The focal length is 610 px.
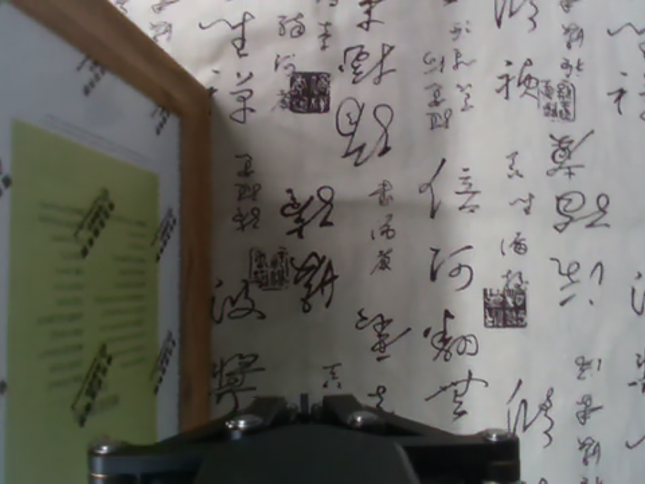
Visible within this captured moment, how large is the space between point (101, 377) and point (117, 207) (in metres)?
0.087

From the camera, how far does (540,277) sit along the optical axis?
44.2 cm

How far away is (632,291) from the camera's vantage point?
445 millimetres

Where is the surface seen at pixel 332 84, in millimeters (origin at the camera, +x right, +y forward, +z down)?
(7, 447, -116)

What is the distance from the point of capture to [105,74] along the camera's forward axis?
31.2 centimetres

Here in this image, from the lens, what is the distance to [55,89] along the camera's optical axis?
268 mm

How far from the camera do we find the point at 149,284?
35.8 cm

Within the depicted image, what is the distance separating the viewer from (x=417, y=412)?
42.9 centimetres

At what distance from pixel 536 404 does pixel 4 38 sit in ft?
1.285

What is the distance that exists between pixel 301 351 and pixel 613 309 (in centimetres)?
22.7

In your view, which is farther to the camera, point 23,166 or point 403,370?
point 403,370

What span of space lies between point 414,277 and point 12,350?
27.5 centimetres

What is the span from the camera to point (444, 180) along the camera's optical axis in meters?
0.444

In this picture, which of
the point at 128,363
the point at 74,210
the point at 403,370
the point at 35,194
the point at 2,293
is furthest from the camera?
the point at 403,370

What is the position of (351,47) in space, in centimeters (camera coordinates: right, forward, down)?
(2.1, 45.0, -14.4)

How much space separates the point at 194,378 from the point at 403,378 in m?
0.146

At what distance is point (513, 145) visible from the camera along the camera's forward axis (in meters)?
0.450

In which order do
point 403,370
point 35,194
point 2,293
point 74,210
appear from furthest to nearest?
point 403,370
point 74,210
point 35,194
point 2,293

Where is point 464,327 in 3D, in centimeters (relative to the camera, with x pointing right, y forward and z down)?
(10.2, 43.7, 6.1)

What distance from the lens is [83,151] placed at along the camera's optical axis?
11.43 inches

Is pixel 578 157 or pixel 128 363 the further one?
pixel 578 157

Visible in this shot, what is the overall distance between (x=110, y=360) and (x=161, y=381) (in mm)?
66

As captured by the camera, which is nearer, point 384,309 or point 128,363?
point 128,363
